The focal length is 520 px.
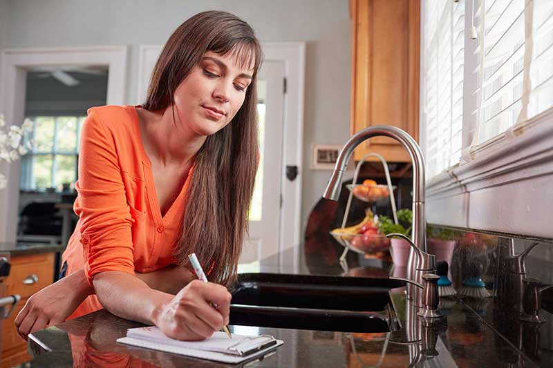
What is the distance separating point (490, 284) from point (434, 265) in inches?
4.2

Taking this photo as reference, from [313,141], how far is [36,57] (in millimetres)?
2308

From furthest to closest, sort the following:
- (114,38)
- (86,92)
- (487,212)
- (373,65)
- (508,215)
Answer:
(86,92), (114,38), (373,65), (487,212), (508,215)

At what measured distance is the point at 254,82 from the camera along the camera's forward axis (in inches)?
49.9

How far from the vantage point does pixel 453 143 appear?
1562 millimetres

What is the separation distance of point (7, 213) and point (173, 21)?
6.60 ft

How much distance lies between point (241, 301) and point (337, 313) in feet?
1.33

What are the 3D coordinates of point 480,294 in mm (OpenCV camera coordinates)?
(408, 222, 1049)

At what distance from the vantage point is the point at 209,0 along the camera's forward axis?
3926 mm

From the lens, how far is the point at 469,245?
46.4 inches

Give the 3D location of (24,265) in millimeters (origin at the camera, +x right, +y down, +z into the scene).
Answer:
(-1283, 415, 2662)

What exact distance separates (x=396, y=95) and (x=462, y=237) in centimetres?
177

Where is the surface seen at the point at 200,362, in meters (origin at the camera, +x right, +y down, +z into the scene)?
(-0.09, 0.21, 0.62)

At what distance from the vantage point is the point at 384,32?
2.96 m

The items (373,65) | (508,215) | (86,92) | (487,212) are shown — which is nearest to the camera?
(508,215)

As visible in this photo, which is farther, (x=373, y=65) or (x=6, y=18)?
(x=6, y=18)

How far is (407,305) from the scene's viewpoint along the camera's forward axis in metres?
1.09

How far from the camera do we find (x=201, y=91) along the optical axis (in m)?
1.05

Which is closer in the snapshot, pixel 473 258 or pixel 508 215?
pixel 508 215

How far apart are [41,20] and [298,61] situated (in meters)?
2.11

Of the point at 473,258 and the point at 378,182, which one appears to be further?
the point at 378,182

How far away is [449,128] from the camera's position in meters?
1.62

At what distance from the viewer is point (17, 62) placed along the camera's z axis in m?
4.16
